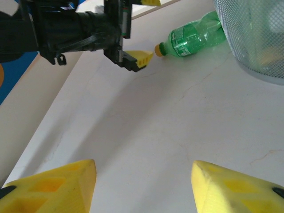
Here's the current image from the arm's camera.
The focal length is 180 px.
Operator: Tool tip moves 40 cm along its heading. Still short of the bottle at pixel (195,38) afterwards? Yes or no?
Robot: No.
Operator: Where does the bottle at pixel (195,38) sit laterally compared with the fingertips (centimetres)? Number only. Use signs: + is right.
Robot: 9.8
